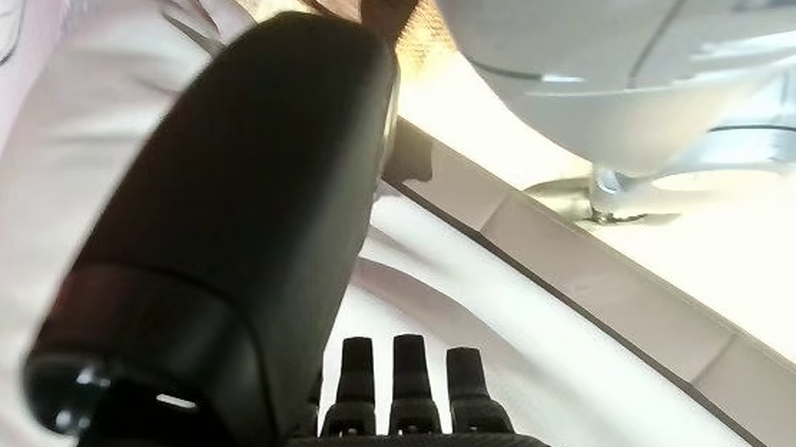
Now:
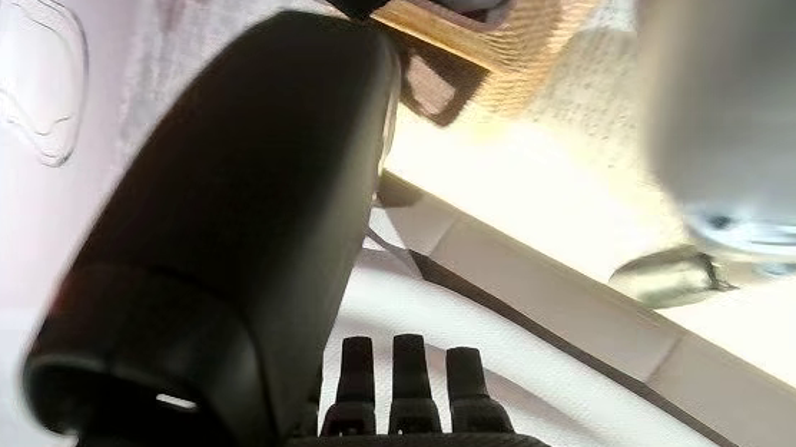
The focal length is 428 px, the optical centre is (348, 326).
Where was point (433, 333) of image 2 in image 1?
hidden
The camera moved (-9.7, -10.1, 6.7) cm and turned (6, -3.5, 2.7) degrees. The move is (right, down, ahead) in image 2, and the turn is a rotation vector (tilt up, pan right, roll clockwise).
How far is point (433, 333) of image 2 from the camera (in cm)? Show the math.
In image 1: hidden, so can't triangulate
Estimated depth ≈ 36.2 cm
